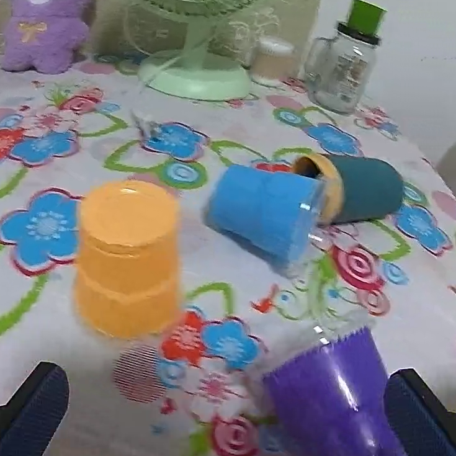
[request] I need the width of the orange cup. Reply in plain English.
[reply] Best guess: 55 millimetres.
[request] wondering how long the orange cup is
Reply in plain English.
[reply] It's about 90 millimetres long.
